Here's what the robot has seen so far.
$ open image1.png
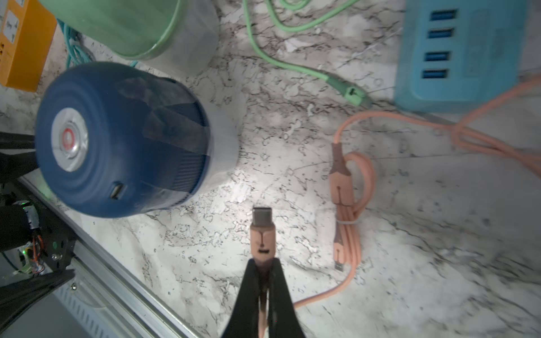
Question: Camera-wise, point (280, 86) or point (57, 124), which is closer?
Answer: point (57, 124)

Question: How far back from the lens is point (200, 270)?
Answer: ~21.3 cm

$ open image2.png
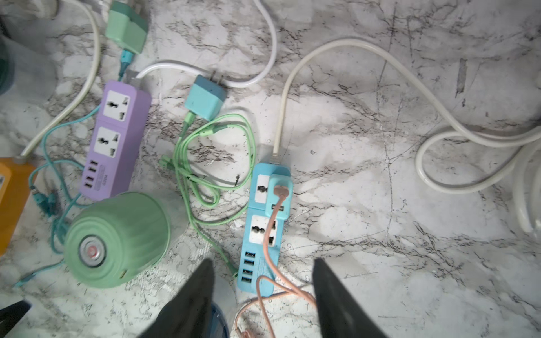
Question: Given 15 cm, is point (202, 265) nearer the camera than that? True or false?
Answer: true

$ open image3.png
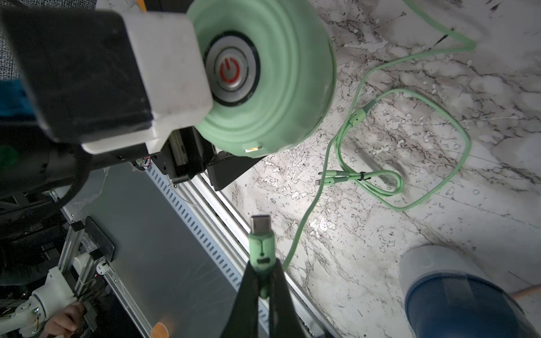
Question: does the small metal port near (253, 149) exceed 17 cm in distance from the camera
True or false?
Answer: false

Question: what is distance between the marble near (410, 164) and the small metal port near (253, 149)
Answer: ~23.8 cm

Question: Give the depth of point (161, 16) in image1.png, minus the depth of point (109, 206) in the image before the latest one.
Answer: -6.1 cm

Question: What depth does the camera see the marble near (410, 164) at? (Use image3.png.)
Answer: ~23.9 cm

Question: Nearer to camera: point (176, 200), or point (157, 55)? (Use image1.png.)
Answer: point (176, 200)

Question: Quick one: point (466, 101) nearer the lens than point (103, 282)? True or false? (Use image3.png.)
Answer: true

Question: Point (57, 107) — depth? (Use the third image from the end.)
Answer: ~9.8 cm

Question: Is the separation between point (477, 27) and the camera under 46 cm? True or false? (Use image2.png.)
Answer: true

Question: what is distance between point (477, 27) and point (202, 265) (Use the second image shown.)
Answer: ~39.8 cm

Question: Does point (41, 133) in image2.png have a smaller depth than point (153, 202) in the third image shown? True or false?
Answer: true

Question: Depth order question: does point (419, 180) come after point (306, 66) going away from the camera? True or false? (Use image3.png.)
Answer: true

